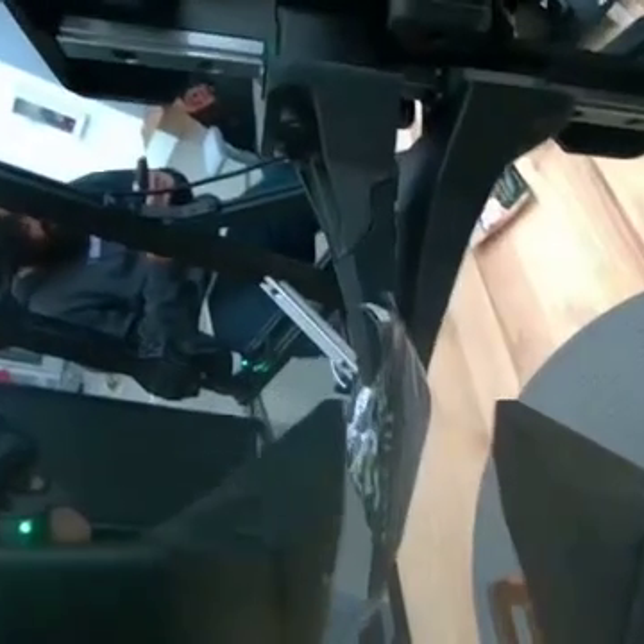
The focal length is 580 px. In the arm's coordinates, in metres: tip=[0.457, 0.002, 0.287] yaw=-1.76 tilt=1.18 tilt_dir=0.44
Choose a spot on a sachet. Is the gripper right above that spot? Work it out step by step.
Sachet: at (380, 421)
Where the gripper would land: (426, 424)
Offset right in the picture ~ -0.004 m
Offset up in the picture ~ 0.001 m
Picture right, in the arm's axes = (cos(yaw), sin(yaw)) = (cos(-1.76), sin(-1.76)) = (-0.188, -0.982)
Picture up, in the arm's axes = (-sin(yaw), cos(yaw)) = (0.982, -0.188)
Move = offset right * picture right + offset up * picture up = -0.004 * (-0.188, -0.982) + 0.001 * (0.982, -0.188) = (0.002, 0.004) m
Target = tip + move = (0.457, 0.002) + (0.002, 0.004) = (0.459, 0.006) m
Length of the move = sqrt(0.002**2 + 0.004**2) = 0.004 m
Lined up (within 0.02 m)? 0.004 < 0.02, so yes
